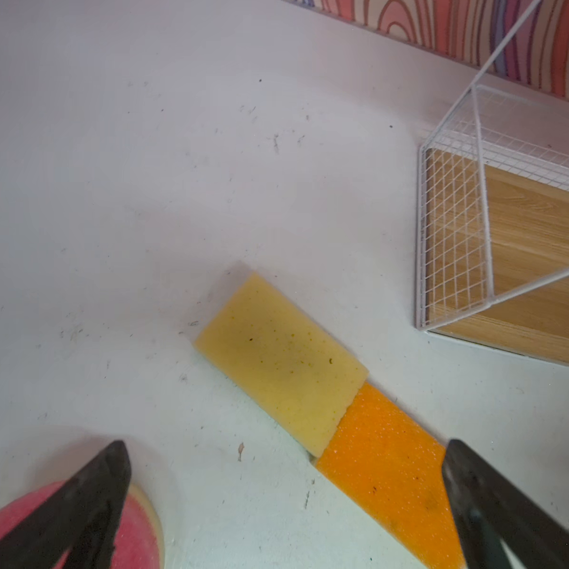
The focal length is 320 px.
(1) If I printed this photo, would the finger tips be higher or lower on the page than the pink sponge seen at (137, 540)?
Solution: In the photo, the finger tips appear higher than the pink sponge seen at (137, 540).
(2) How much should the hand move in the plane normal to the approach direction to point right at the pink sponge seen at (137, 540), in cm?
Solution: You'd move 7.8 cm left and 10.4 cm down.
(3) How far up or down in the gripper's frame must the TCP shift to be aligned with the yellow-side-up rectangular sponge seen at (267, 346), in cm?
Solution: You'd move 5.8 cm down.
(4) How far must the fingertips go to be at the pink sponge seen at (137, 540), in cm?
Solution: Close to 13.3 cm.
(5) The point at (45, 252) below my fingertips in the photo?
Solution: No.
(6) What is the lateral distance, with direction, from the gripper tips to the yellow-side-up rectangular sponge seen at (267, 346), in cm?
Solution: That's 1.2 cm left.
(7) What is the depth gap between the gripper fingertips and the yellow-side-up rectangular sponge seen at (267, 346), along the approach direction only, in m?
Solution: Close to 0.124 m.
